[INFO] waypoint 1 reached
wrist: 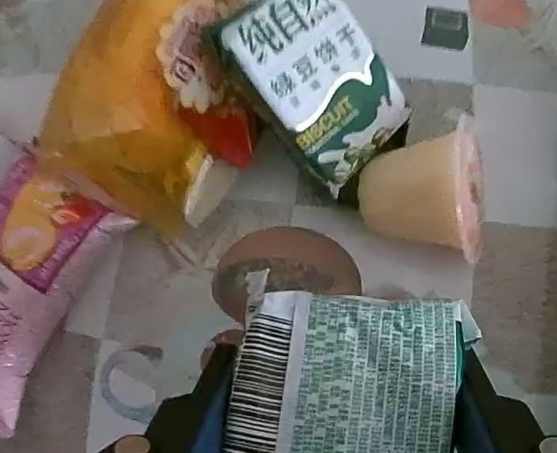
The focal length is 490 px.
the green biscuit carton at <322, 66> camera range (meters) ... 0.144
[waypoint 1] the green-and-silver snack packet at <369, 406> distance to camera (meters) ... 0.095
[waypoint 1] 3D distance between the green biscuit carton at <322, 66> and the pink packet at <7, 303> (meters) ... 0.134
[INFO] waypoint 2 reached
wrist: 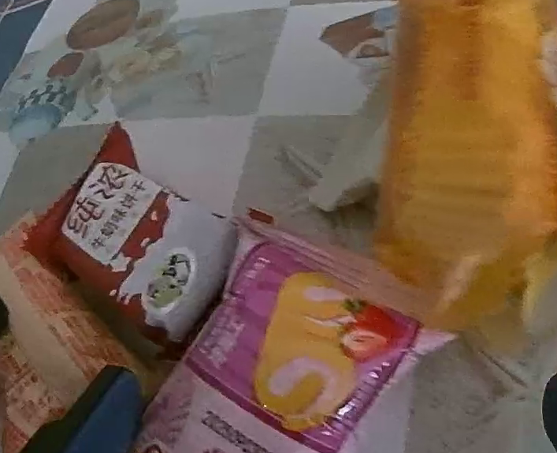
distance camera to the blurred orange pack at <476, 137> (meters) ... 0.085
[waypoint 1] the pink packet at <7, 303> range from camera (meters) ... 0.152
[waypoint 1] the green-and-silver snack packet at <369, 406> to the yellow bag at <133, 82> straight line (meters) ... 0.111
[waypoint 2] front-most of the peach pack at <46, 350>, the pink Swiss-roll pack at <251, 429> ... pink Swiss-roll pack
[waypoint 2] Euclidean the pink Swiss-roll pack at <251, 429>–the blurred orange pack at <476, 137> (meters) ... 0.076
